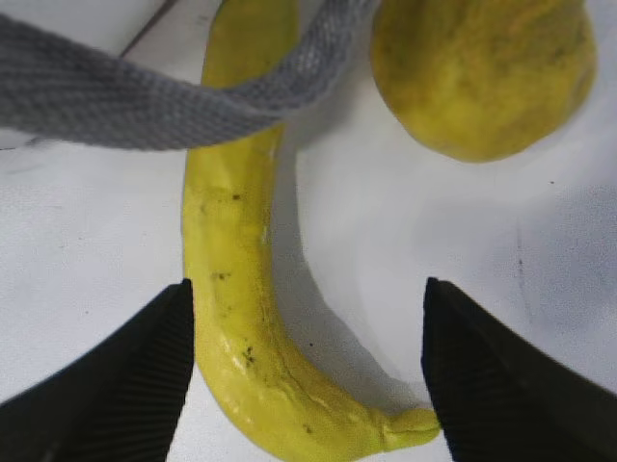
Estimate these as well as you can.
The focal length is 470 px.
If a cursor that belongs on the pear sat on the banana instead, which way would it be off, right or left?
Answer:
Left.
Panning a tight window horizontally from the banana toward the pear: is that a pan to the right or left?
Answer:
Right.
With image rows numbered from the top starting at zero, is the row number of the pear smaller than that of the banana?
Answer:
Yes.
